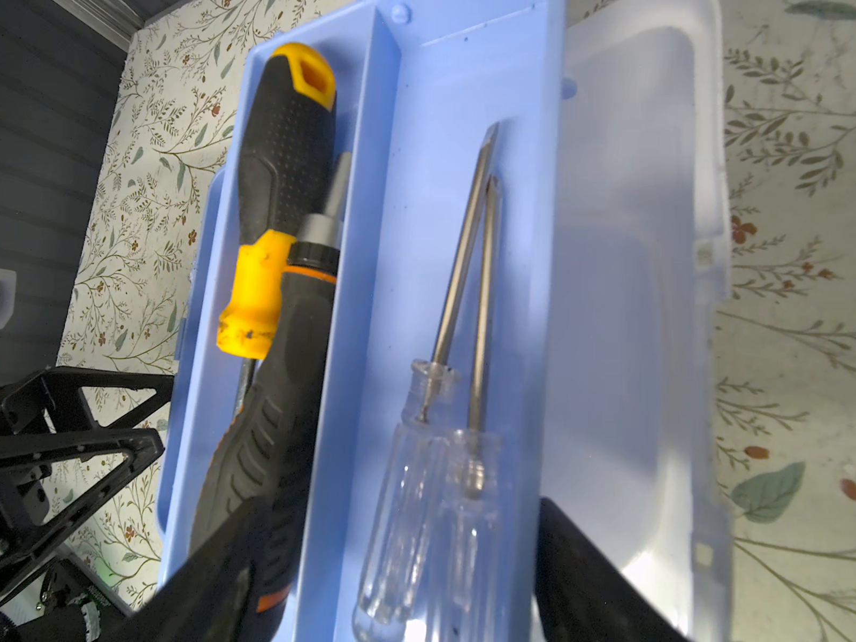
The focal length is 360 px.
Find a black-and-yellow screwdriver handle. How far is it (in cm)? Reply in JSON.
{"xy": [290, 125], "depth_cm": 13.1}
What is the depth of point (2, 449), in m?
0.158
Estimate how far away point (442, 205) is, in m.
0.134
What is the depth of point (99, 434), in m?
0.181
